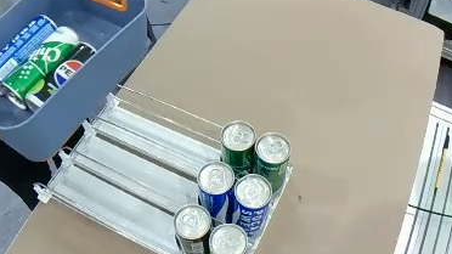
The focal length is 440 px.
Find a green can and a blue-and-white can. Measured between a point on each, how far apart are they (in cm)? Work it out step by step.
Green can: pixel (273, 148), depth ≈ 62.4 cm
Blue-and-white can: pixel (216, 176), depth ≈ 60.3 cm
Offset in the image plane ≈ 9.0 cm
Depth offset = 62.4 − 60.3 = 2.1 cm
Total distance = √(offset in the image plane² + depth offset²) = √(9.0² + 2.1²) = 9.2 cm
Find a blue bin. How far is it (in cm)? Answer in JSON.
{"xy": [103, 10], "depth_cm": 69.0}
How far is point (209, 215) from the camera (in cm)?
59.1
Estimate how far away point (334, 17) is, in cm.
97.2
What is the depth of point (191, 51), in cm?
91.5
